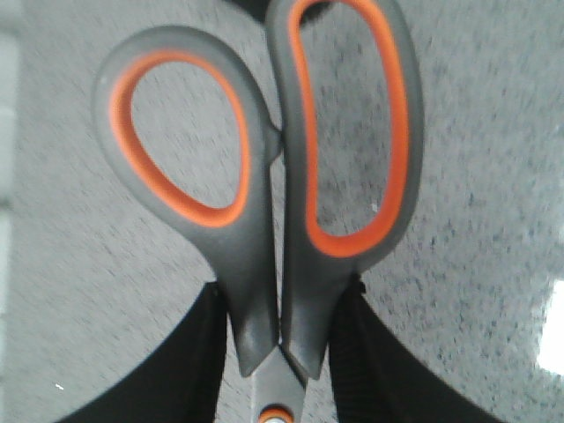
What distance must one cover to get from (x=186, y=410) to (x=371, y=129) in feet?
0.77

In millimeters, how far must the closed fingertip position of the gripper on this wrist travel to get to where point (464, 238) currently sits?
177

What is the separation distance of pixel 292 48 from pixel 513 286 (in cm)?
21.2

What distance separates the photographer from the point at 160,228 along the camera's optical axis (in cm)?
35.1

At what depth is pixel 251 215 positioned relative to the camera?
0.355 feet

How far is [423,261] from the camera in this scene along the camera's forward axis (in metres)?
0.27

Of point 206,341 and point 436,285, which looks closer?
point 206,341

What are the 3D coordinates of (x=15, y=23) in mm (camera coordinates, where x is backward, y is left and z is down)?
(-404, 247, -157)

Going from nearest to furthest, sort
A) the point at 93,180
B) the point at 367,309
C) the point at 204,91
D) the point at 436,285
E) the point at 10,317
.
the point at 367,309 < the point at 436,285 < the point at 204,91 < the point at 93,180 < the point at 10,317

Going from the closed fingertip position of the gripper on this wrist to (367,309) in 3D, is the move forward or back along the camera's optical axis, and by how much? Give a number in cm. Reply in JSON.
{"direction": "back", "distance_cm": 2.1}

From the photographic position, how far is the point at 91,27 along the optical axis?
36.7cm

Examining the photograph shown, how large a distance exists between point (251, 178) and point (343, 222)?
0.19m

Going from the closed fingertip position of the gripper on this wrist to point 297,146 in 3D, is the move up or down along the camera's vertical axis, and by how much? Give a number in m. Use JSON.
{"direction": "up", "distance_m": 0.045}

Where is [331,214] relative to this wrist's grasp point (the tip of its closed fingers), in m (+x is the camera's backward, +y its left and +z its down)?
(-0.175, -0.033, -0.019)

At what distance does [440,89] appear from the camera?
0.26 m

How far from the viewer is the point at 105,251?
0.38 m

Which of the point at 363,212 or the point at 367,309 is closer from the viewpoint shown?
the point at 367,309

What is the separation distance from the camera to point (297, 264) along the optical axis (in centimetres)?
11.0

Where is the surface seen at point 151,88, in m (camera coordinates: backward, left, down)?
(-0.346, 0.104, -0.083)

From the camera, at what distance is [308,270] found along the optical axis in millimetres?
110

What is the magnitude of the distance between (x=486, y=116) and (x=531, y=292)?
10.2cm

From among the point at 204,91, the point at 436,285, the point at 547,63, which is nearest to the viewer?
the point at 547,63

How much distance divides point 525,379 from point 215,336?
0.24 m

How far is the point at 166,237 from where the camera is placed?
0.35 metres

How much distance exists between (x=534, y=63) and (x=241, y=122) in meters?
0.20

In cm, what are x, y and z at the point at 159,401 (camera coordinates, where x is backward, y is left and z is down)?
(-6.5, 1.8, 3.1)

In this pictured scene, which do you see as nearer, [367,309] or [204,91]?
[367,309]
